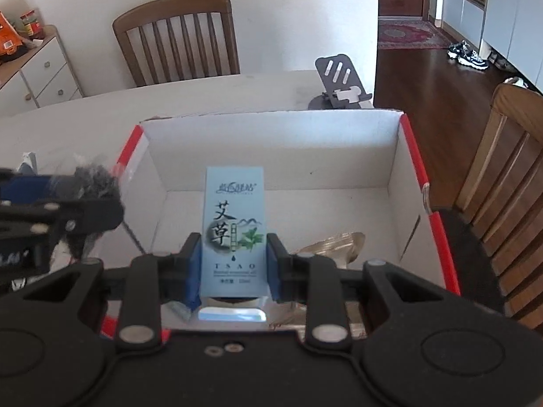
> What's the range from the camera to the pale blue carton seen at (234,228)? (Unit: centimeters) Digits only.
13.5
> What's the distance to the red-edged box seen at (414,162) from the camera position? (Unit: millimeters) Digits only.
247
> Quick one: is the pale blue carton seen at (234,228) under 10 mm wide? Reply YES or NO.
NO.
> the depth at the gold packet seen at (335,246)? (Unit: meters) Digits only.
0.269
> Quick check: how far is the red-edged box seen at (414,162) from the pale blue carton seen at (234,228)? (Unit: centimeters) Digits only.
19.0
